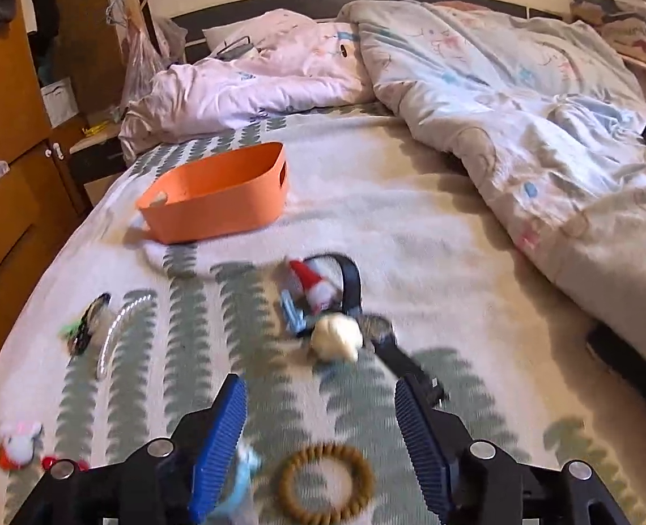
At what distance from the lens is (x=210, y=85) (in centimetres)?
78.0

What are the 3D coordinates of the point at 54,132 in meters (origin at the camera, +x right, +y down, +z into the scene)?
(-1.248, -0.649, 1.213)

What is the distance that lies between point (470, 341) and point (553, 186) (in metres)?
0.225

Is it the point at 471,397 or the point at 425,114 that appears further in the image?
the point at 425,114

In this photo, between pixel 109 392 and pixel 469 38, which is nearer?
pixel 109 392

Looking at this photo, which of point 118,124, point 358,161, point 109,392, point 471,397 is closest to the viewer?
point 471,397

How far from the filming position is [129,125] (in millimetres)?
858

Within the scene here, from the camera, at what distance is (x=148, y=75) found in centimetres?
106.7

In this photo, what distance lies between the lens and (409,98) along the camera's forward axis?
66.9cm

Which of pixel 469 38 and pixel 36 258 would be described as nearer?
pixel 469 38

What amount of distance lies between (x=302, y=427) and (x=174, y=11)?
1.803 meters

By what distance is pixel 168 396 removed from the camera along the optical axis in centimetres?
25.4

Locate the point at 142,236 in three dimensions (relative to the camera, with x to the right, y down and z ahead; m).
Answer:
(-0.260, -0.042, 0.461)

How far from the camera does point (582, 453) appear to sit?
16.8 centimetres

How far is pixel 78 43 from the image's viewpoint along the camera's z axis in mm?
1169

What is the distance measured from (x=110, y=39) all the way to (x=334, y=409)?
183.5cm

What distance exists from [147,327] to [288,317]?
162mm

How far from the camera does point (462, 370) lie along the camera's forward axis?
0.233 meters

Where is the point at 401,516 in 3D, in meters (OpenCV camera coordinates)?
(0.045, 0.142, 0.157)

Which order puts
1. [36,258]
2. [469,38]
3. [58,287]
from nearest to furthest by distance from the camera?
1. [58,287]
2. [469,38]
3. [36,258]

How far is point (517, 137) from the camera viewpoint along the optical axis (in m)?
0.403

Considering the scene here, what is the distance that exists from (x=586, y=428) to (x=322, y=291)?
24.7cm

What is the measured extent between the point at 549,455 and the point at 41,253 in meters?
1.458
